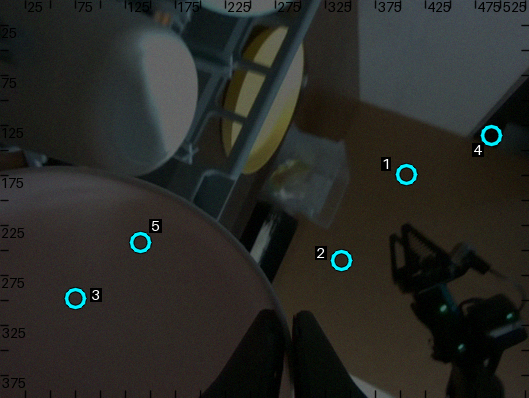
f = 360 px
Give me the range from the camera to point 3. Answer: 12.8 cm
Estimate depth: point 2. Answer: 112.2 cm
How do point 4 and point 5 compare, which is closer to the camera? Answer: point 5
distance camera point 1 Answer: 110.4 cm
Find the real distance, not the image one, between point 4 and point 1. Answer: 26.6 cm
